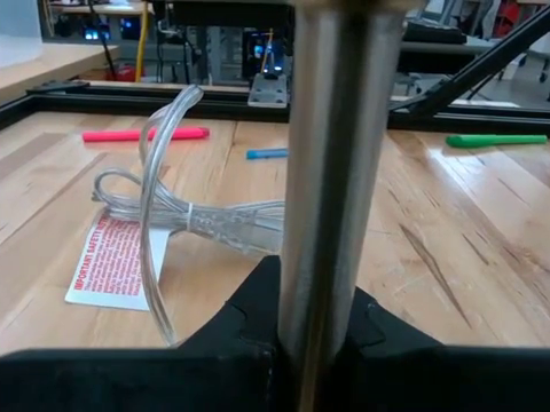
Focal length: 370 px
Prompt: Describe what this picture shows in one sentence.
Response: A shiny metal post stands in front of a wooden tabletop that holds a bundled clear cord with a printed tag and pink, blue and green pen-like items, with a cluttered workspace behind.

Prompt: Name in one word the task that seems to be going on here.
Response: Manipulation

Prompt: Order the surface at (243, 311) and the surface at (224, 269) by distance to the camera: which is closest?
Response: the surface at (243, 311)

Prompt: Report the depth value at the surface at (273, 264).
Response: about 0.096 m

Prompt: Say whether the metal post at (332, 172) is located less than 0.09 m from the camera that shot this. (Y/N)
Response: Y

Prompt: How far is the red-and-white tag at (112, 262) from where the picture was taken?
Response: about 0.216 m

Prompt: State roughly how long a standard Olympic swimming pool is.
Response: 50 metres

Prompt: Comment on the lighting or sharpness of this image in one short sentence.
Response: The scene is brightly lit, with some glare on the tabletop and a slightly soft image.

